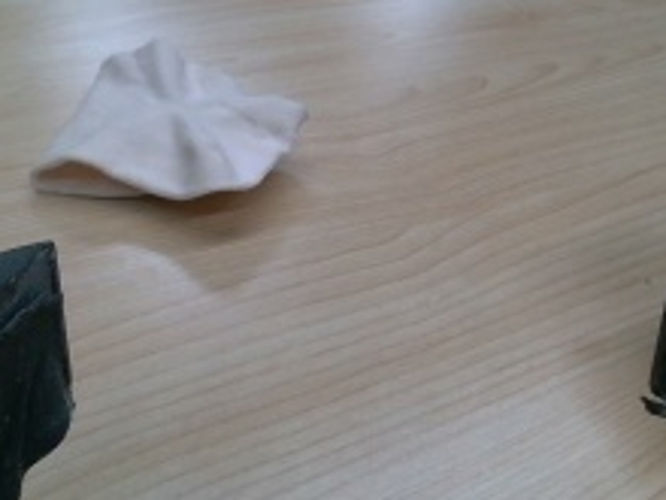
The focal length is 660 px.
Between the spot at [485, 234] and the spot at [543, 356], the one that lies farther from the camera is the spot at [485, 234].
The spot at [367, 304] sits 22 centimetres from the camera.
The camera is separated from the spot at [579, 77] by 37 centimetres.
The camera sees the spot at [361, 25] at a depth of 39 centimetres.
